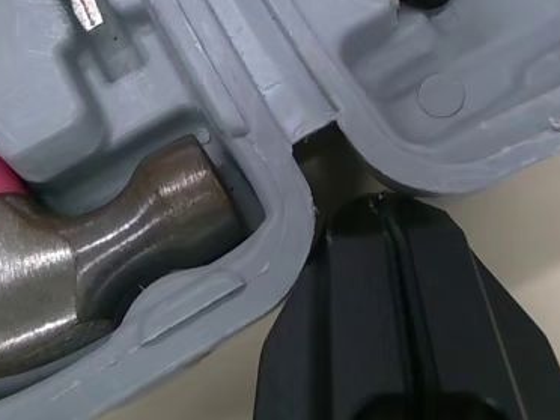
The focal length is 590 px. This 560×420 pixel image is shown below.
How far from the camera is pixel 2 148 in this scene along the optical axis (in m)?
0.098

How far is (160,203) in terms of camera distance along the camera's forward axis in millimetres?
91

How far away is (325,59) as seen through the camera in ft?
0.302

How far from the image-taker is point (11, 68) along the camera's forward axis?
10.0 centimetres

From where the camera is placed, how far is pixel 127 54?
99mm

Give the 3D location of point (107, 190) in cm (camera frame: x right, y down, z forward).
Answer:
(-2.8, -0.3, 10.0)

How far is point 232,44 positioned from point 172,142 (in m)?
0.018

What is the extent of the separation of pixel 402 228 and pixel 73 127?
0.181 ft

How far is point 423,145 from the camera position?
0.089m

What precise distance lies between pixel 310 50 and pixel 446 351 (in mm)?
52

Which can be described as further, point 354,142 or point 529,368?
point 354,142

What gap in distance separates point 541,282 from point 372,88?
43 mm

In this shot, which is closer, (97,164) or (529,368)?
(529,368)

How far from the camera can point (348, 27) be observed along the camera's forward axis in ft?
0.305

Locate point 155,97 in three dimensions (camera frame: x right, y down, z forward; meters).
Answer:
(-0.020, -0.019, 0.098)

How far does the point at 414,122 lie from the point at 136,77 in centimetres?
4.7

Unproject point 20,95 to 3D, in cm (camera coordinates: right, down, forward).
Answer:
(-4.3, -1.9, 9.9)

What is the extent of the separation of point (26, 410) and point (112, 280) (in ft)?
0.066

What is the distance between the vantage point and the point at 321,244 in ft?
0.276

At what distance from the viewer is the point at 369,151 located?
87 mm
